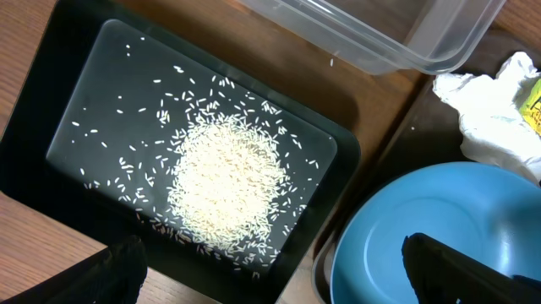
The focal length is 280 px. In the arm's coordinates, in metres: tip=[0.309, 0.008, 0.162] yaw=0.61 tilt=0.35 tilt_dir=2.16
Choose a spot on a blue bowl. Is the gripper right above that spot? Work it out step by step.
Blue bowl: at (467, 203)
Where the gripper would land: (270, 168)
Offset right in the image ≈ 0.186 m
Offset up in the image ≈ -0.030 m
Image right, in the arm's axes = (cos(yaw), sin(yaw)) = (cos(0.61), sin(0.61)) = (0.820, 0.573)
Image up, in the arm's axes = (-sin(yaw), cos(yaw)) = (-0.573, 0.820)
Move = offset right × image right + offset up × image up = 0.186 × (0.820, 0.573) + (-0.030) × (-0.573, 0.820) = (0.170, 0.082) m
Target = tip + move = (0.309, 0.008) + (0.170, 0.082) = (0.479, 0.090) m
Distance to move = √(0.170² + 0.082²) = 0.189 m
Lined up (within 0.02 m)? 0.189 ≥ 0.02, so no
